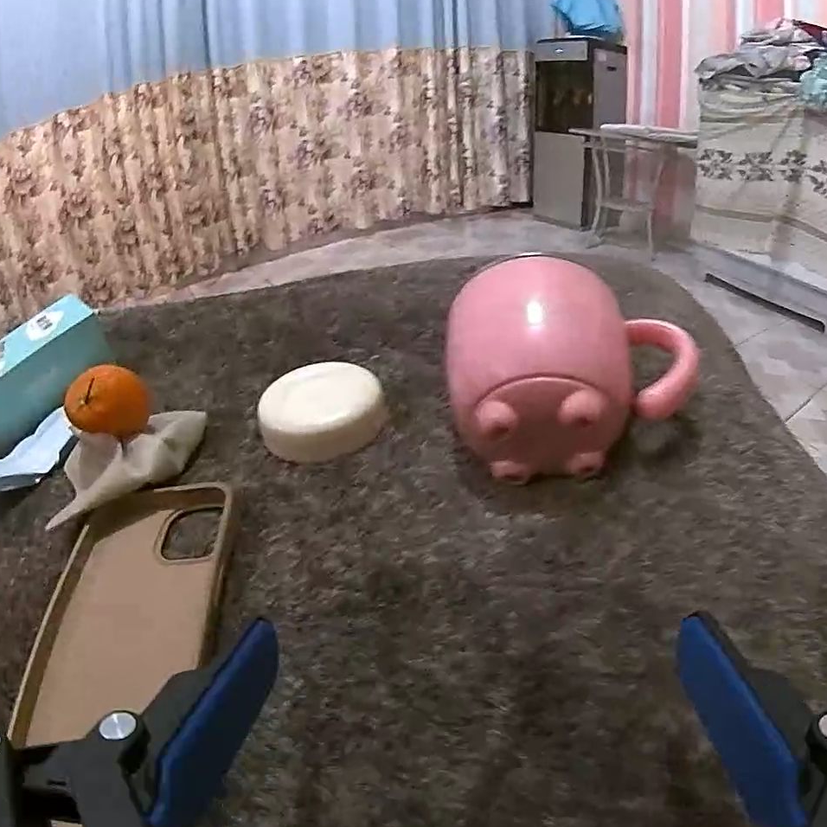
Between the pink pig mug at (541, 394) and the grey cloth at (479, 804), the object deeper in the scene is the pink pig mug.
